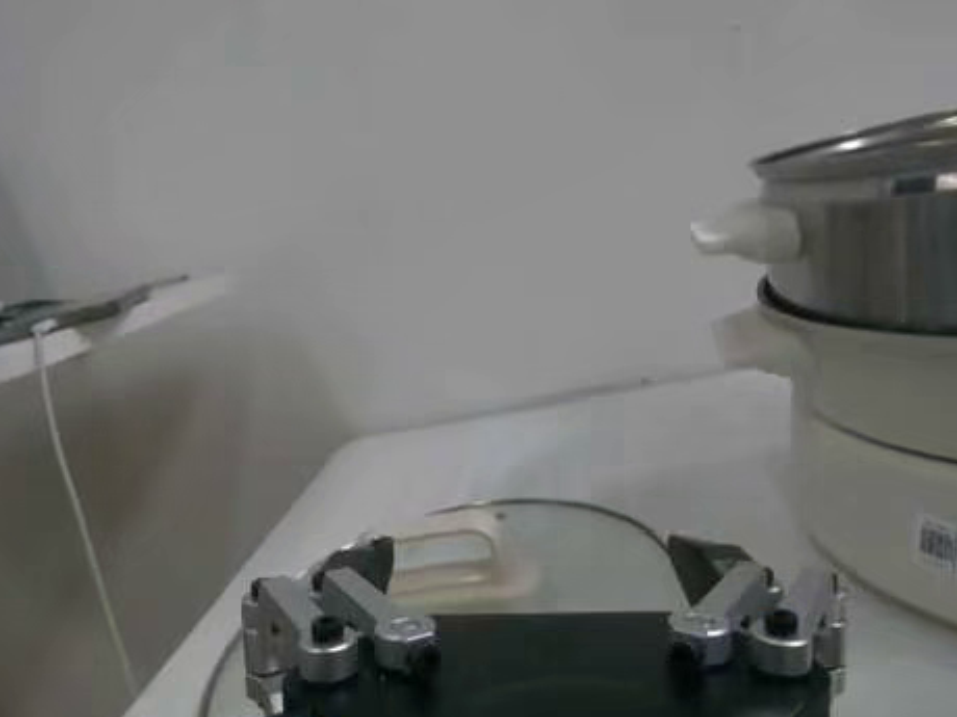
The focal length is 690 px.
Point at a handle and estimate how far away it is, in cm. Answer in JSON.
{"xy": [752, 231], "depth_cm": 33.0}
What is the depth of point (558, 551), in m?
0.448
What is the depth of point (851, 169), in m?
0.279
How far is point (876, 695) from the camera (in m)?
0.290
